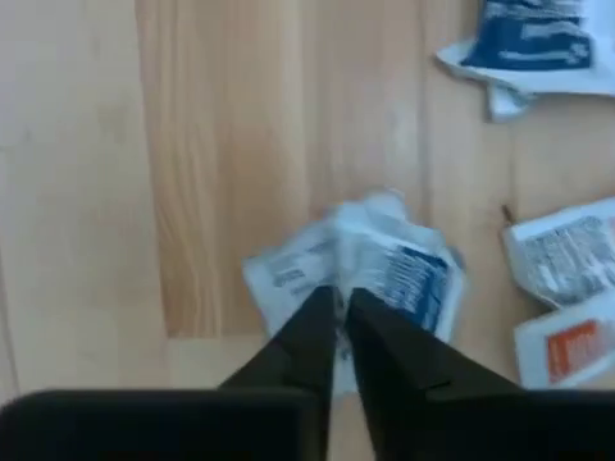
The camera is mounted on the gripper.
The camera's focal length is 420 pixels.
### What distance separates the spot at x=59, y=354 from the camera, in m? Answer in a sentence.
Seen from the camera, the spot at x=59, y=354 lies at a depth of 0.117 metres.

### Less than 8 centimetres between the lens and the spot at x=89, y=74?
No

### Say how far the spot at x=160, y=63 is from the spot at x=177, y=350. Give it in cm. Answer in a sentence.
A straight line from the spot at x=160, y=63 to the spot at x=177, y=350 would be 8.1 centimetres long.

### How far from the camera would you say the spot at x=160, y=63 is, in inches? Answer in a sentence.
The spot at x=160, y=63 lies at roughly 4.5 inches from the camera.

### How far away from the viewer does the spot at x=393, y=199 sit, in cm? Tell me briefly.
The spot at x=393, y=199 sits 11.6 centimetres from the camera.

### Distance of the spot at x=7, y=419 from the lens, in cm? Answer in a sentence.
The range from the camera to the spot at x=7, y=419 is 3.5 centimetres.

